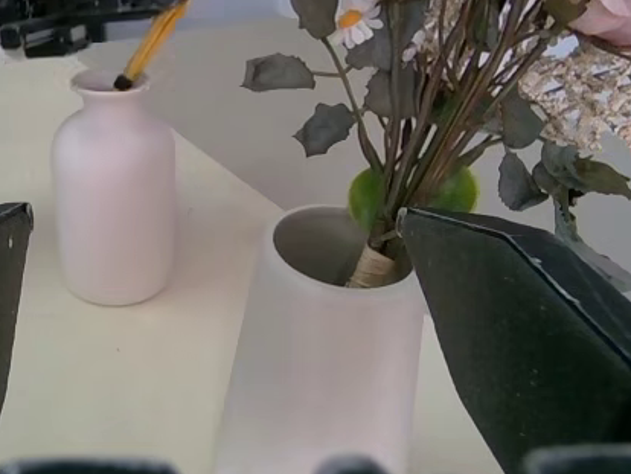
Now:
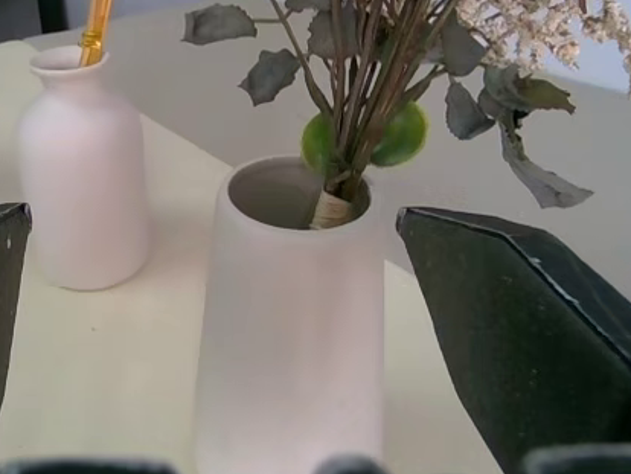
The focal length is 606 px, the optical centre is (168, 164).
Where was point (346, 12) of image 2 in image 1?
[406, 74]
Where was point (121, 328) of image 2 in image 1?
[145, 351]
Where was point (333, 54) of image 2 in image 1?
[389, 113]
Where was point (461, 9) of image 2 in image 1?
[523, 82]
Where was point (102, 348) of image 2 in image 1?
[126, 369]
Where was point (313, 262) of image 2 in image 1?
[354, 319]
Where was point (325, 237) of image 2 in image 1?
[366, 294]
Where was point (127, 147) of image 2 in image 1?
[166, 172]
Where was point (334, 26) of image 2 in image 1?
[393, 86]
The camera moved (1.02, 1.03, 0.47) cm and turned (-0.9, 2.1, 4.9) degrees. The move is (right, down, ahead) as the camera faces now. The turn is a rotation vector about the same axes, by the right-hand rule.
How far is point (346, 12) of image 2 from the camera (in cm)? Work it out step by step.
In image 1: (406, 74)
Lens distortion: small
Corrected for the turn = (406, 74) rotated by (0.9, -2.1, -4.9) degrees = (373, 47)
Parallax in y = 47 − 12 = 35 px
Pixels from centre = 47 − 164 = -117 px
Depth = (focal length × move down − pixels from centre × move ahead) / parallax = (606 × 1.03 − (-117) × 0.47) / 35 = (624.18 − (-54.99)) / 35 = 679.17 / 35 = 19.4 cm
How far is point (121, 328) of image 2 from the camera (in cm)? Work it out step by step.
In image 1: (145, 351)
Lens distortion: small
Corrected for the turn = (145, 351) rotated by (0.9, -2.1, -4.9) degrees = (139, 343)
Parallax in x = 139 − 121 = 18 px
Pixels from centre = 139 − 168 = -29 px
Depth = (focal length × move right − pixels from centre × move ahead) / parallax = (606 × 1.02 − (-29) × 0.47) / 18 = (618.12 − (-13.63)) / 18 = 631.75 / 18 = 35.1 cm
